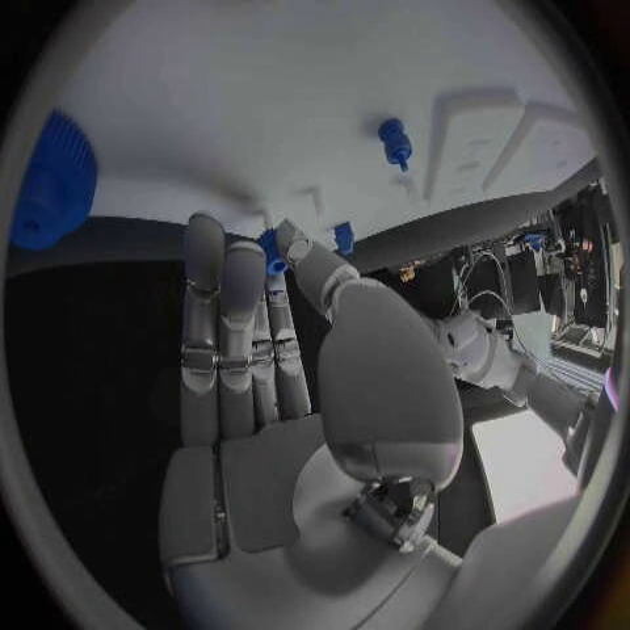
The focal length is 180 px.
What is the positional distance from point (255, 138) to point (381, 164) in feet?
0.27

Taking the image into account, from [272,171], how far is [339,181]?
0.05 m

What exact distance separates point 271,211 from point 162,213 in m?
0.08

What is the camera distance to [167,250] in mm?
122

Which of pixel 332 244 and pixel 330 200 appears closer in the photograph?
pixel 330 200

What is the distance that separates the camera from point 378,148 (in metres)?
0.08

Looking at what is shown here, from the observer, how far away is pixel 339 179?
10.6 centimetres

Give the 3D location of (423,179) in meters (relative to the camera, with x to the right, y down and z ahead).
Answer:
(0.094, -0.090, 0.113)

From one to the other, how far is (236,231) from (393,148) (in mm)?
122

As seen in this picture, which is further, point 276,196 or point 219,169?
point 276,196

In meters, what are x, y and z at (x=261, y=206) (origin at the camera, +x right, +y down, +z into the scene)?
(-0.034, -0.061, 0.114)

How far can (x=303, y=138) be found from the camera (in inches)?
2.72

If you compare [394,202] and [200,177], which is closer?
[200,177]

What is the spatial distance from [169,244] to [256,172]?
9.7 cm

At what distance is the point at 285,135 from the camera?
65mm

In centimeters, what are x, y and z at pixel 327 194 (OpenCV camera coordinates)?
(1.4, -7.2, 12.2)

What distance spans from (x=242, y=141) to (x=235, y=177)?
2.2 cm

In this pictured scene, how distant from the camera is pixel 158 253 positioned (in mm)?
120

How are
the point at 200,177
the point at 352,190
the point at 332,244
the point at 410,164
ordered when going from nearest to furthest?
the point at 200,177, the point at 410,164, the point at 352,190, the point at 332,244

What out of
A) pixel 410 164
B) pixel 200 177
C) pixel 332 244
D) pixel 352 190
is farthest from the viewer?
pixel 332 244

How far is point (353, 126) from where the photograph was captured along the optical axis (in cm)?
6.6

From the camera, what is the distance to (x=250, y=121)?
5.3 cm

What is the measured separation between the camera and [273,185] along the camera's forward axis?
0.10m
